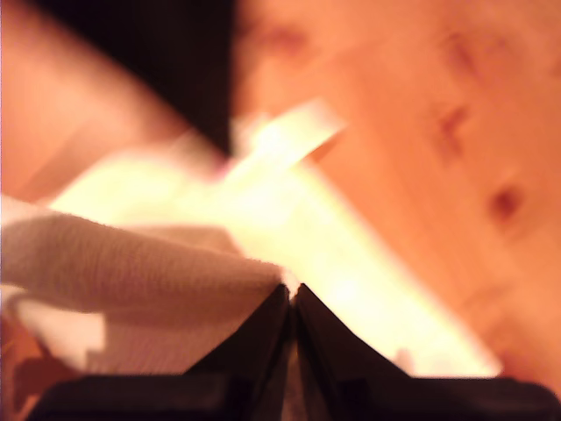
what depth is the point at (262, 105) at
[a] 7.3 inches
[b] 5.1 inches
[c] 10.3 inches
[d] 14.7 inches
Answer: c
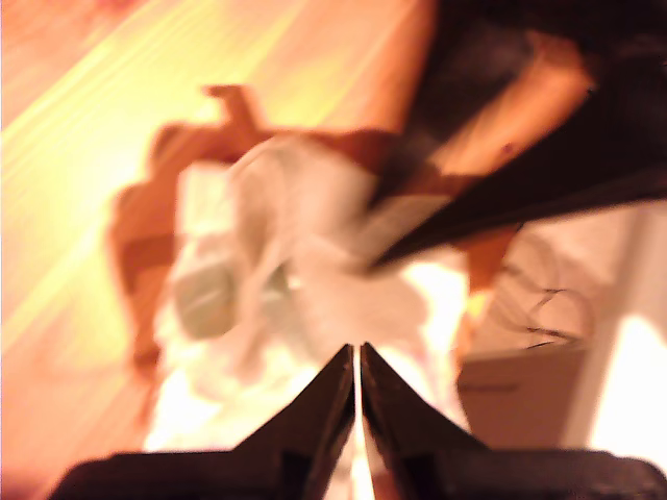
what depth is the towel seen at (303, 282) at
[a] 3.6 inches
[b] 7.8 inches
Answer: b
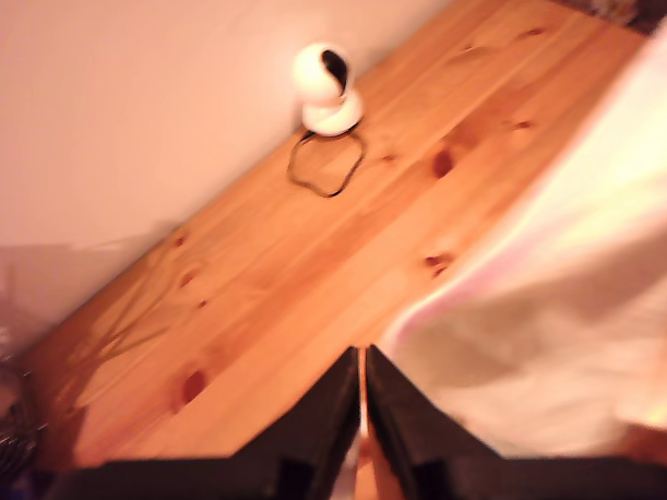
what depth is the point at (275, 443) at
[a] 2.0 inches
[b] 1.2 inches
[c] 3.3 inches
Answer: c
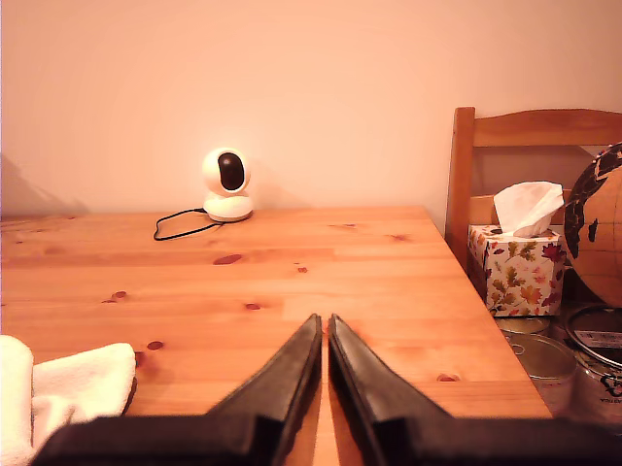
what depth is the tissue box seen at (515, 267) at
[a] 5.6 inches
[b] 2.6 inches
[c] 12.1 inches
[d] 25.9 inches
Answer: d
